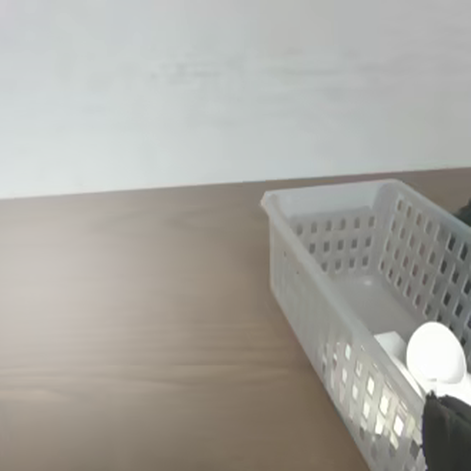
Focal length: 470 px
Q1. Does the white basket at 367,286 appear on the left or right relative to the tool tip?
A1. right

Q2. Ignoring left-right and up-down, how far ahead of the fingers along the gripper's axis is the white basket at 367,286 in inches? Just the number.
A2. 11.7

